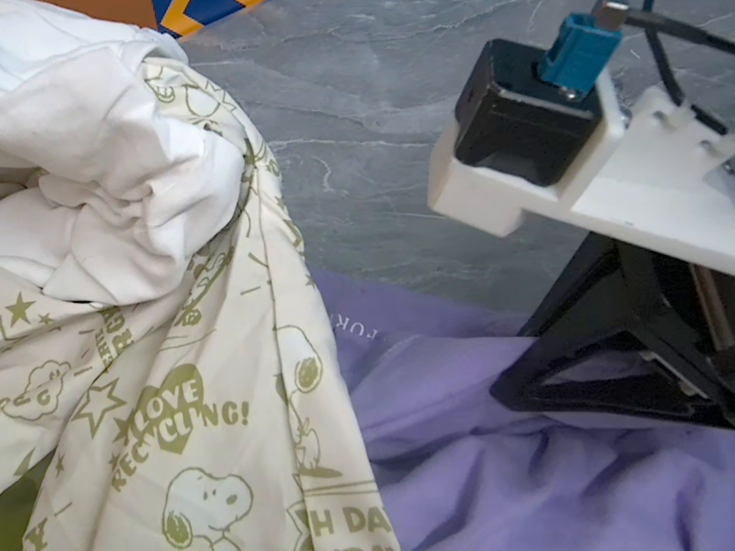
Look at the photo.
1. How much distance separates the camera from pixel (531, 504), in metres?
The depth is 0.279 m.
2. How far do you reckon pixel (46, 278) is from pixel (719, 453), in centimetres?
Somewhere around 29.5 cm.
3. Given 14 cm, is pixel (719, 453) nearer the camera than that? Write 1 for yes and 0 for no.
0
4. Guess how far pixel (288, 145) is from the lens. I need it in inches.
That's 19.2 in.
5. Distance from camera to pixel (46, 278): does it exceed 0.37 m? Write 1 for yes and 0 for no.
0
